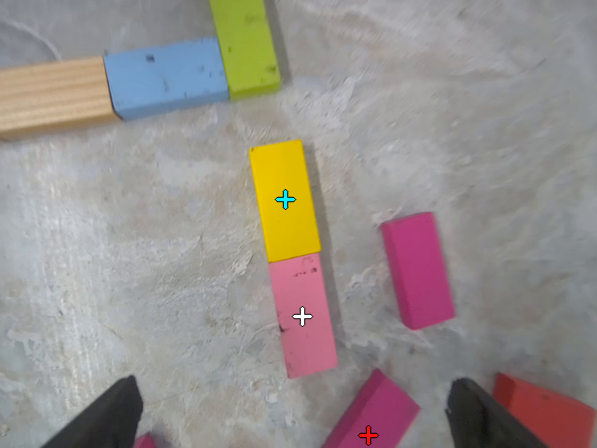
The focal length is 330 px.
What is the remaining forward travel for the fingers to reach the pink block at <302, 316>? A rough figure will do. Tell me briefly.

The pink block at <302, 316> is 7 centimeters ahead.

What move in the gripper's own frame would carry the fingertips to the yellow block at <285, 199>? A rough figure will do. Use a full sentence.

1 centimeter to the left, 1 centimeter up and 10 centimeters forward to get there.

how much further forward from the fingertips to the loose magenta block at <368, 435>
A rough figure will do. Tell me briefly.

5 centimeters along the approach axis.

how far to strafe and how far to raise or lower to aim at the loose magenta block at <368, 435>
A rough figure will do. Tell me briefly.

Approximately 4 centimeters to the right and 9 centimeters down.

